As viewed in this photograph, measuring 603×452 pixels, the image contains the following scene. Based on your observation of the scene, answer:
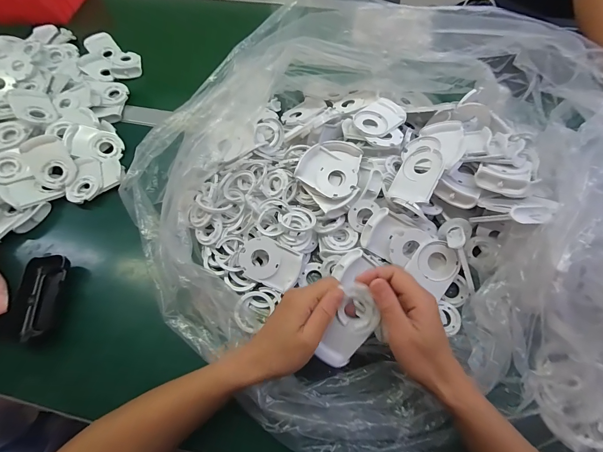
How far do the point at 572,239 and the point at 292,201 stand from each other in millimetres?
315

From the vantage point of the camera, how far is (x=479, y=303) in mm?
336

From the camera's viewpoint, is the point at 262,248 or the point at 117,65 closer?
the point at 262,248

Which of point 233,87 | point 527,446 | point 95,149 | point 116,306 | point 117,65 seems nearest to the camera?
point 527,446

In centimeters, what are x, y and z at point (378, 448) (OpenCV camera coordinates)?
(8.1, 23.4, 31.0)

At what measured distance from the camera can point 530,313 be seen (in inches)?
12.11

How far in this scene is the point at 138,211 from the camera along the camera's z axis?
1.353 ft

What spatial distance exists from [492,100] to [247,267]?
1.456 feet

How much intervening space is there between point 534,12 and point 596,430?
78.0 centimetres

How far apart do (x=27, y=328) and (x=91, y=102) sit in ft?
1.288

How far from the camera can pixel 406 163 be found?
408 mm

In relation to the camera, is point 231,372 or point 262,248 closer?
point 231,372

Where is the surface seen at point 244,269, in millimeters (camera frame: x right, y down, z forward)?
(-75, 57, 386)

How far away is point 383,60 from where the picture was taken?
0.438m

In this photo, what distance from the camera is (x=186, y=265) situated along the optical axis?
0.359 meters

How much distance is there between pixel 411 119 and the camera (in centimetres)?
50.9

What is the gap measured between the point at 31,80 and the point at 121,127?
0.569 ft

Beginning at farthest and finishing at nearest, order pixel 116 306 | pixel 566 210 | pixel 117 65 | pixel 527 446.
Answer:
pixel 117 65 → pixel 116 306 → pixel 566 210 → pixel 527 446

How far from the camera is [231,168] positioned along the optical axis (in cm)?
43.1

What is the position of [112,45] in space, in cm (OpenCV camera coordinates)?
(-41.8, -40.0, 65.7)

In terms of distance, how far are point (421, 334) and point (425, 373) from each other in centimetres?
3.4

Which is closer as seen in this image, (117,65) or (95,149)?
(95,149)

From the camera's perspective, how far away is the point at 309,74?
0.509 metres
